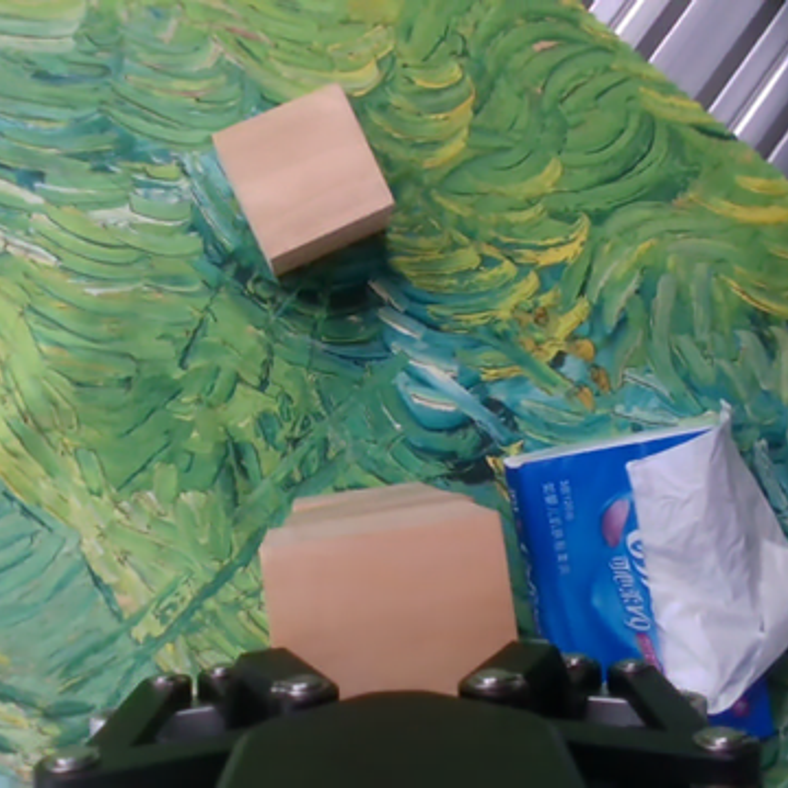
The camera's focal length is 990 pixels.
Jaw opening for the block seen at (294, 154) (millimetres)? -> It measures about 62mm.
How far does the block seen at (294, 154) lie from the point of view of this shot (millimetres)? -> Approximately 426mm.
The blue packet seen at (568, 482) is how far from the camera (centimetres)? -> 44cm from the camera.
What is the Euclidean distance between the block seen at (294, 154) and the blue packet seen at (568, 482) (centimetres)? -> Around 19cm, point to point.
